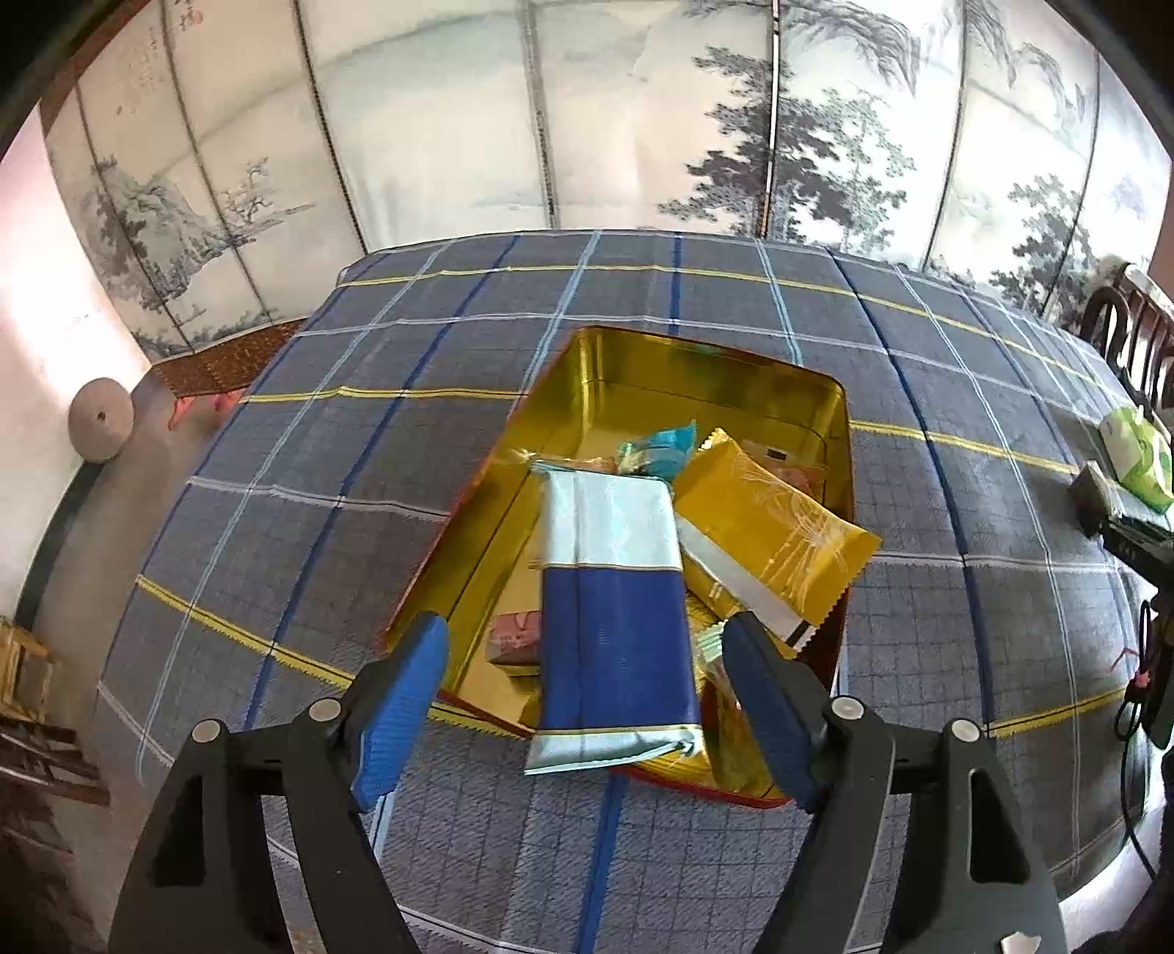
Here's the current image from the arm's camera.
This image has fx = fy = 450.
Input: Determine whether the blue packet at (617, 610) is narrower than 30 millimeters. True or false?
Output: false
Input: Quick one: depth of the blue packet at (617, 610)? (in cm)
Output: approx. 15.2 centimeters
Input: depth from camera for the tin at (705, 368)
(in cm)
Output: approx. 27.5 centimeters
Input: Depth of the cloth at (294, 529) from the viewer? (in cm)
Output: approx. 26.4 centimeters
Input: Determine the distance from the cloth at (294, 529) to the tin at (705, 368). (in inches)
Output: approx. 11.7 inches
